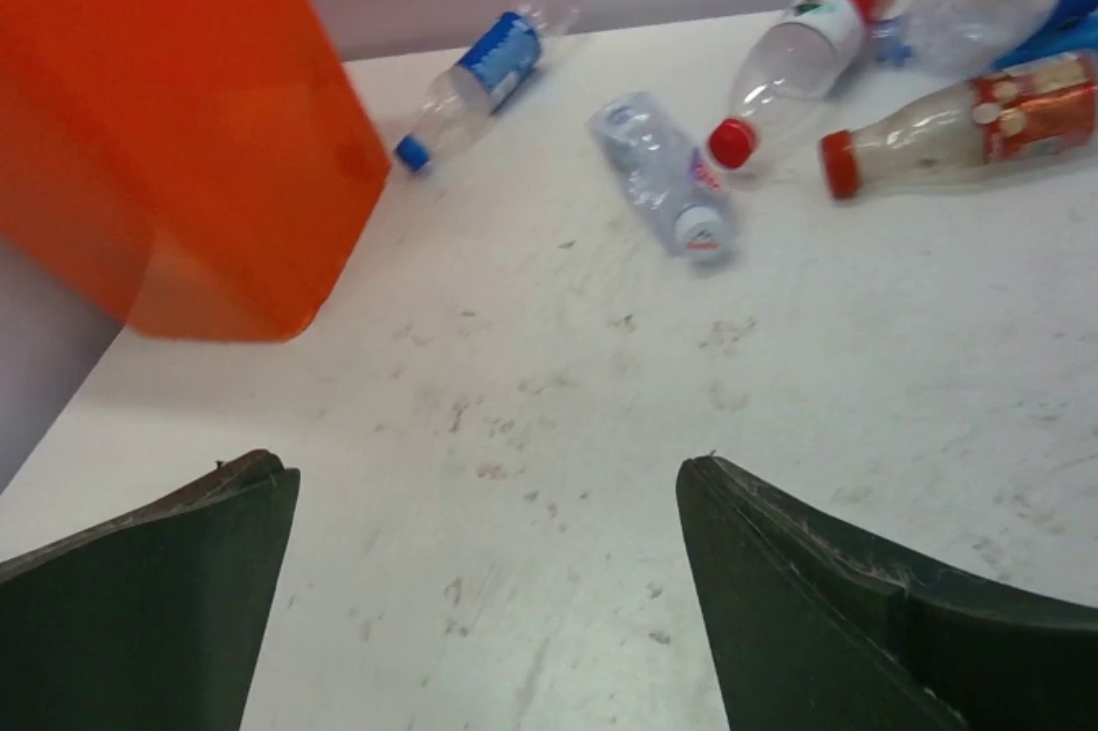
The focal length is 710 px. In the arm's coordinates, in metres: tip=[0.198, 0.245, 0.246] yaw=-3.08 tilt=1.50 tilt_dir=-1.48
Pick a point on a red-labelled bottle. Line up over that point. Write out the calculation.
Red-labelled bottle: pixel (1020, 112)
Spot straight below the gripper: (678, 698)
Offset right in the image: about 0.247 m
Offset up in the image: about 0.284 m
Image right, in the arm's axes = (cos(yaw), sin(yaw)) = (cos(-3.08), sin(-3.08)) = (-0.998, -0.062)
Image up, in the arm's axes = (-sin(yaw), cos(yaw)) = (0.062, -0.998)
Move = offset right * image right + offset up * image up = 0.247 * (-0.998, -0.062) + 0.284 * (0.062, -0.998) = (-0.229, -0.299) m
Goal = tip + move = (0.198, 0.245) + (-0.229, -0.299) = (-0.031, -0.054) m
Distance to move = sqrt((-0.229)^2 + (-0.299)^2) = 0.377 m
Lined up to begin with (within 0.02 m)? 0.377 >= 0.02, so no
